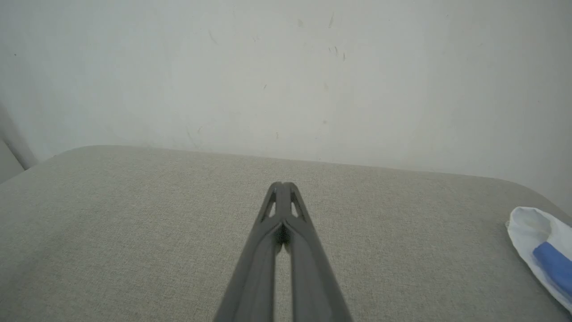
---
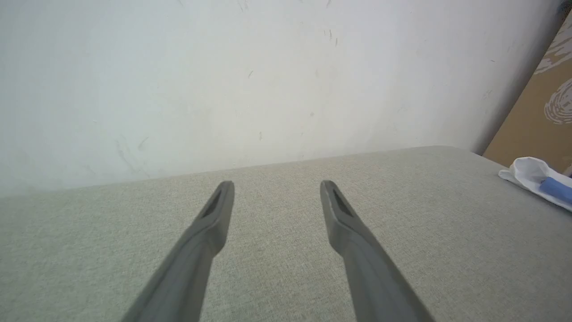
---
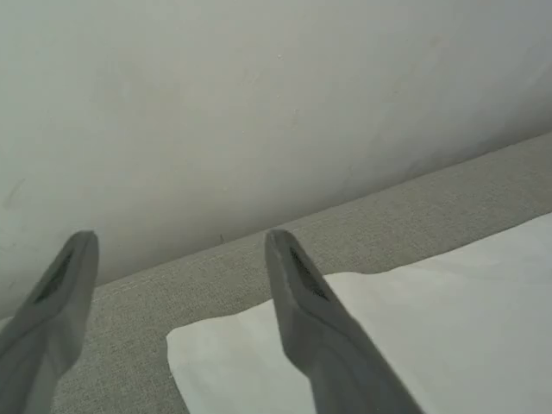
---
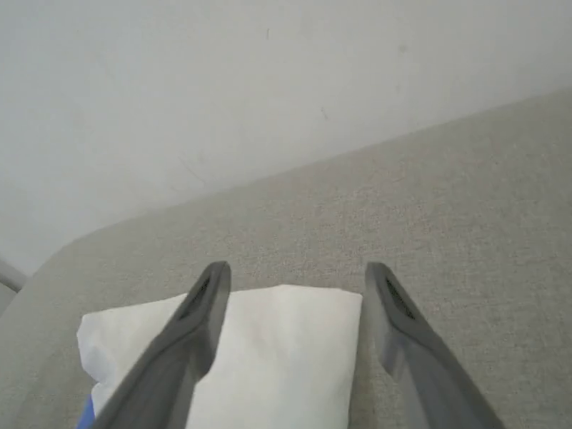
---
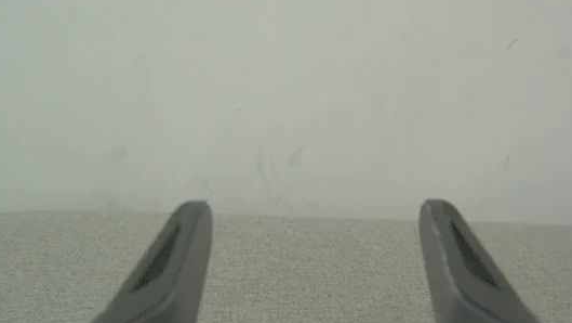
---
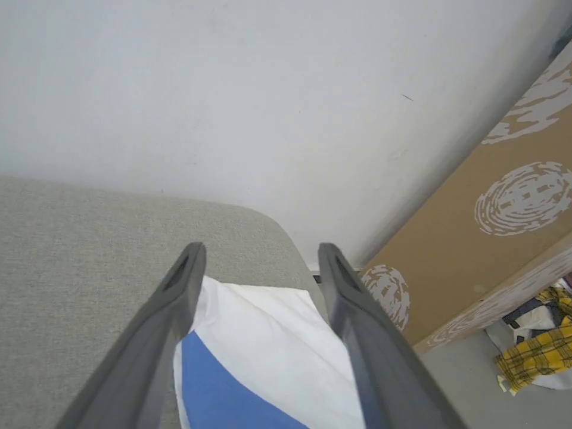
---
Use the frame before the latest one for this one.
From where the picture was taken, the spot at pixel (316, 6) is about 540 mm away.
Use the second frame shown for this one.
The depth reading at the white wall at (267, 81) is 468 mm.
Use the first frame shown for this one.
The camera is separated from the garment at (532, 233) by 277 mm.
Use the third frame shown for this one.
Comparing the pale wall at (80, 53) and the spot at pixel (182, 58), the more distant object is the spot at pixel (182, 58).
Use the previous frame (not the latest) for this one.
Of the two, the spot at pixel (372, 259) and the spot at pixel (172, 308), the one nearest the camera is the spot at pixel (172, 308).
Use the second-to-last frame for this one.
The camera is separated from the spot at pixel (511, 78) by 558 mm.
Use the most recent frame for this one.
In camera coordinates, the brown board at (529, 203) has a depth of 587 mm.
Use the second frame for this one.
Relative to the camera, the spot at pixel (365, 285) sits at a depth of 63 mm.
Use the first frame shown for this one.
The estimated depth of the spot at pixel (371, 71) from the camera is 519 mm.
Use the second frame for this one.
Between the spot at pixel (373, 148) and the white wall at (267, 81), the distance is 407 mm.
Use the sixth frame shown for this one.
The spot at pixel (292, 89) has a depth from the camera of 501 mm.
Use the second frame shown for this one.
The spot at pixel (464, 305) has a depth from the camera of 173 mm.
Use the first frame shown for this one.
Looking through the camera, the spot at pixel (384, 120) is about 566 mm away.
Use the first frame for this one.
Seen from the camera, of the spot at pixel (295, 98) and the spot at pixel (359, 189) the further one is the spot at pixel (295, 98).
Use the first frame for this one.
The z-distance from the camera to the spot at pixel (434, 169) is 606 mm.
